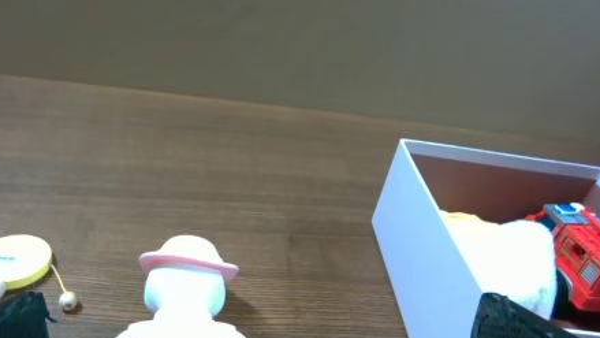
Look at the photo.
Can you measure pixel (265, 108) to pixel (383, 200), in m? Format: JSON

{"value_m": 0.260}

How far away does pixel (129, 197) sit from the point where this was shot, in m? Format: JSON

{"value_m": 0.391}

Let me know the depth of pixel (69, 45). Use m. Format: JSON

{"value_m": 0.543}

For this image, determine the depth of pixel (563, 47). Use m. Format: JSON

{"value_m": 0.634}

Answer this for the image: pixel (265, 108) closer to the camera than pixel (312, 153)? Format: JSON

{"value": false}

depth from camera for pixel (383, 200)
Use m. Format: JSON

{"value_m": 0.408}

